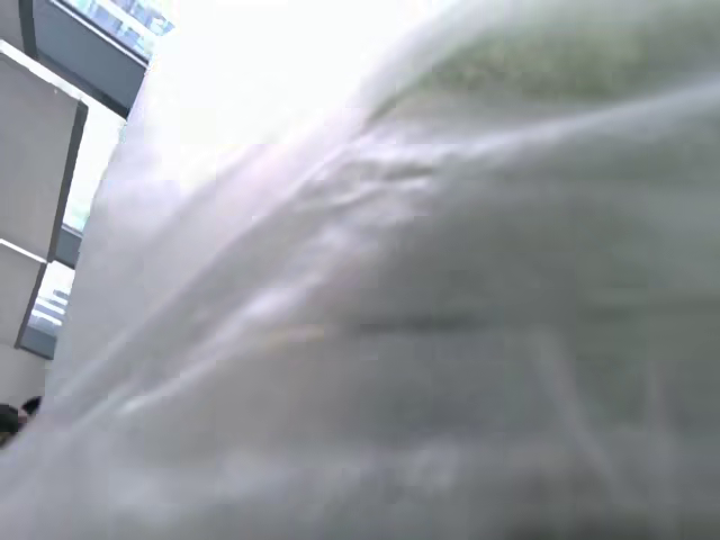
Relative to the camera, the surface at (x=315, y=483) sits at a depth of 7.9 centimetres.
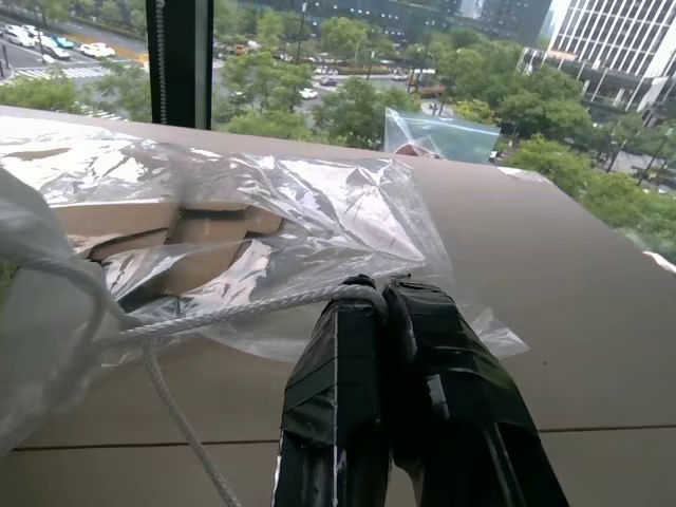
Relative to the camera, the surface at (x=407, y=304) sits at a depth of 7.6 centimetres.
